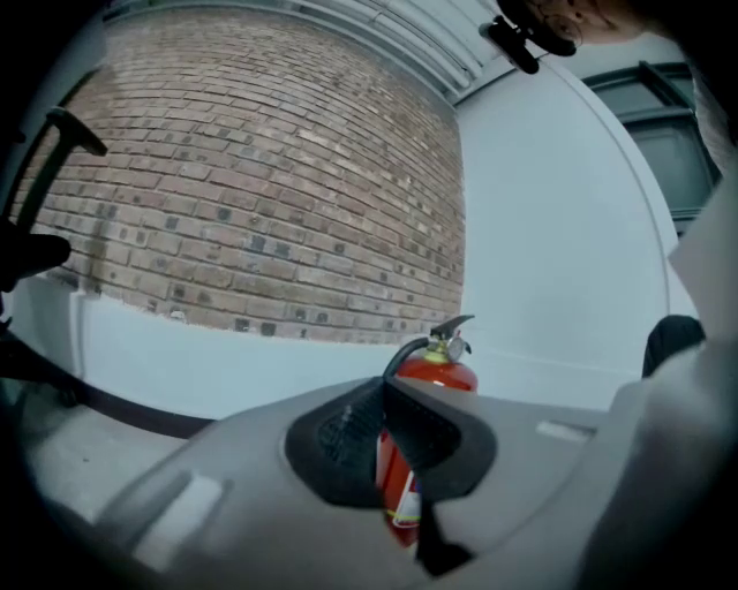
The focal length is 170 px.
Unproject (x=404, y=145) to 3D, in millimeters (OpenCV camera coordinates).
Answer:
(150, -756, 730)

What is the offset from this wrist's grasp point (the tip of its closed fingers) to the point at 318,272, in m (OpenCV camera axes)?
(-0.183, -0.117, 0.418)

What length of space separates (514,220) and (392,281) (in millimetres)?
777

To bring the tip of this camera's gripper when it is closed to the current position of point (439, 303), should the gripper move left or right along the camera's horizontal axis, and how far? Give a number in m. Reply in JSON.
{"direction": "right", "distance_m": 0.318}

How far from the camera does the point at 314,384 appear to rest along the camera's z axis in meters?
0.480

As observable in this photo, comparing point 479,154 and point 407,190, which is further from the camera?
point 479,154

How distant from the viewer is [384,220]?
66.1 cm

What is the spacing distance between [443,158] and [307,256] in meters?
1.067

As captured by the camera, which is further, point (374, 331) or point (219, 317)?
point (374, 331)

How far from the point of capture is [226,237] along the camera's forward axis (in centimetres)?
38.1

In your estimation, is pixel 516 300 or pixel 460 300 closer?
pixel 516 300

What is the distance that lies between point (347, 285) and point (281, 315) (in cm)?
22.9

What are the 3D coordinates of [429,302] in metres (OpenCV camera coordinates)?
(0.257, 0.046, 0.796)

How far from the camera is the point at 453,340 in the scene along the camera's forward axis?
0.709ft

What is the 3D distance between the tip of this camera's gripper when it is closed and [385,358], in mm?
578

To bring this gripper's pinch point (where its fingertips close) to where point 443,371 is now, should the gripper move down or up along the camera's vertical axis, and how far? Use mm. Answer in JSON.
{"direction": "down", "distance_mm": 44}

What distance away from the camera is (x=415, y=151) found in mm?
772

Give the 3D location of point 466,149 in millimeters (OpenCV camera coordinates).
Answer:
(712, -1120, 1031)

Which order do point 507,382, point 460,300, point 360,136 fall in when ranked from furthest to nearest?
point 460,300 > point 507,382 > point 360,136

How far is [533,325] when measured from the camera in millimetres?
627

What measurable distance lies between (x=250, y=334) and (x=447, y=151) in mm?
1475

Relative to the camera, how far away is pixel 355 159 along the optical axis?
0.590m

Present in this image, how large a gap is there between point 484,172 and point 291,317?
138.8 centimetres

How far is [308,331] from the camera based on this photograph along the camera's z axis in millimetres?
509

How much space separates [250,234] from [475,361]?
1098mm

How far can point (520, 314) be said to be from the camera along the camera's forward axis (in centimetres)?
68.4

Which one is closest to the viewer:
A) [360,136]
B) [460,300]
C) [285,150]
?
[285,150]
